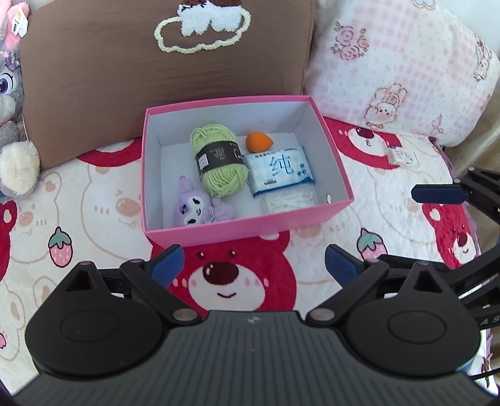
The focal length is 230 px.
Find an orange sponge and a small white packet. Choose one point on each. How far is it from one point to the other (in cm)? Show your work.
Orange sponge: at (259, 141), depth ≈ 42.3 cm
Small white packet: at (401, 155), depth ≈ 47.3 cm
Offset across the image ≈ 34.5 cm
Depth offset = 47.3 − 42.3 = 5.0 cm
Straight-line distance = √(offset across the image² + depth offset²) = √(34.5² + 5.0²) = 34.9 cm
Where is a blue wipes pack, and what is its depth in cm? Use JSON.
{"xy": [279, 170], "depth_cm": 41.5}
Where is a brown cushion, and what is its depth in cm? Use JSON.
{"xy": [156, 72], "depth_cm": 32.9}
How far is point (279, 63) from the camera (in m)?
0.36
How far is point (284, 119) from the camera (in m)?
0.43
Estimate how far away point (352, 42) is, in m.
0.34
